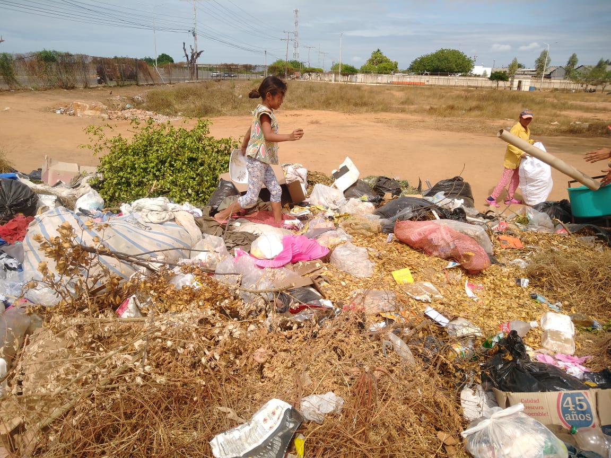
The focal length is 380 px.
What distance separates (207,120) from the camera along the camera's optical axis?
5438 mm

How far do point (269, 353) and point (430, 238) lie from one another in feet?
7.08

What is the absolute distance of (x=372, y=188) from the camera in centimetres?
545

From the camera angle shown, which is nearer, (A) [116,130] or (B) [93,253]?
(B) [93,253]

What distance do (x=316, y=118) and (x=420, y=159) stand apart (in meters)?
8.07

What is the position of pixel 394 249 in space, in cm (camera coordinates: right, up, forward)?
(90, -21, 385)

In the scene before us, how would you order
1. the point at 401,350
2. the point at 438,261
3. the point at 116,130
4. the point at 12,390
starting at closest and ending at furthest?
1. the point at 12,390
2. the point at 401,350
3. the point at 438,261
4. the point at 116,130

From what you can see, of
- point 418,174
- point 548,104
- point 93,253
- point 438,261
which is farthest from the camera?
point 548,104

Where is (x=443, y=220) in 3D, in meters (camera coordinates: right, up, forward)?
(1.47, 0.09, 4.06)

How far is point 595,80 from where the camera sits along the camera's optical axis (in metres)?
39.6

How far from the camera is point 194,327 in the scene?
2.15m

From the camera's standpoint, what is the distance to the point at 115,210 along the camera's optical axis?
14.3 ft

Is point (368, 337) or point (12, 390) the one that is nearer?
point (12, 390)

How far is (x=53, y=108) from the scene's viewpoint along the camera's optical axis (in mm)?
13648

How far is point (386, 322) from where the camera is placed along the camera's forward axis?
2.79 m

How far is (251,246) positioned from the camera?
3414 millimetres

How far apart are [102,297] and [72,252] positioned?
1.14ft

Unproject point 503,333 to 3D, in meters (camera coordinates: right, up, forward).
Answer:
(1.38, -0.73, 2.65)

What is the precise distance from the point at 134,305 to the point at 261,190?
8.06ft

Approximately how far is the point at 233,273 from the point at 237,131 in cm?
950

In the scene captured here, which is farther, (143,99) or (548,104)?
(548,104)

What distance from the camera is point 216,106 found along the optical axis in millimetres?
16906

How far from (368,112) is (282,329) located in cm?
1690
